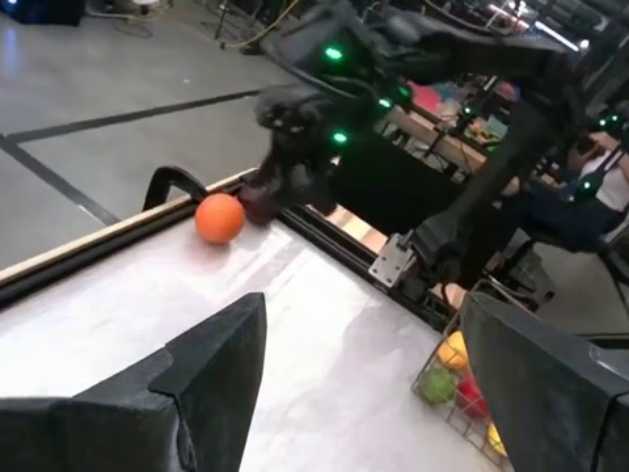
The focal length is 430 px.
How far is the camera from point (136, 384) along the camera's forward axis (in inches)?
2.45

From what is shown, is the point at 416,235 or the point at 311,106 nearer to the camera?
the point at 311,106

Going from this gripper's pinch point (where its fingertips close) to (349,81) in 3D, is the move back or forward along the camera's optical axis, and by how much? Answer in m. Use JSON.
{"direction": "forward", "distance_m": 0.303}

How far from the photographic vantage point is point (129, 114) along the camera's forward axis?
2.546 meters

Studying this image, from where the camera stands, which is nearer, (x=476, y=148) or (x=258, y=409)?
(x=258, y=409)

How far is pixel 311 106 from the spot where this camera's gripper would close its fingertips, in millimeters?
353

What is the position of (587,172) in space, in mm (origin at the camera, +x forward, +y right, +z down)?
(1995, 1314, -305)

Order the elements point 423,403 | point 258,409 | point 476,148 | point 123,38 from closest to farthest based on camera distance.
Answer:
point 258,409 → point 423,403 → point 476,148 → point 123,38

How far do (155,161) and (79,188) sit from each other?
48.0 centimetres

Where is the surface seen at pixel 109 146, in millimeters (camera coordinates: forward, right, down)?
(2223, -1063, -465)

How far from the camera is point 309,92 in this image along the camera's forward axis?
0.418 metres

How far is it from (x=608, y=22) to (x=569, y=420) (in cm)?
464.5

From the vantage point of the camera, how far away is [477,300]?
0.097 m

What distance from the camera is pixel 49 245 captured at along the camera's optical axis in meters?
1.573

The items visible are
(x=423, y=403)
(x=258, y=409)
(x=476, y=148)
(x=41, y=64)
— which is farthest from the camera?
(x=41, y=64)

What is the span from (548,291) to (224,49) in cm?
366.6

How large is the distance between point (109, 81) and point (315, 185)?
281.9 centimetres

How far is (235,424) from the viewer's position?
82 mm

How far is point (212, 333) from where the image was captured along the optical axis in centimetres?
8.1

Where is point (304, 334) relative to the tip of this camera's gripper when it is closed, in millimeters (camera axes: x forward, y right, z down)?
(475, -26, 116)

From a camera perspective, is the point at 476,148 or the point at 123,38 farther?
the point at 123,38

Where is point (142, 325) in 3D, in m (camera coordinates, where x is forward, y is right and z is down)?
(0.487, -0.196, 0.103)

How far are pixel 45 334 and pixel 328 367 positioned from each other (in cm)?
32.5

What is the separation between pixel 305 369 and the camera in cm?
54.0

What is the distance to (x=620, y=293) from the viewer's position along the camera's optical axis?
141.50 inches

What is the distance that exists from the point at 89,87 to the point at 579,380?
304.0 cm

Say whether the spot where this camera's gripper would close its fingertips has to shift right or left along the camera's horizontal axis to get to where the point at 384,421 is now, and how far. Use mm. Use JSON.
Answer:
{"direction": "right", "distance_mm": 75}
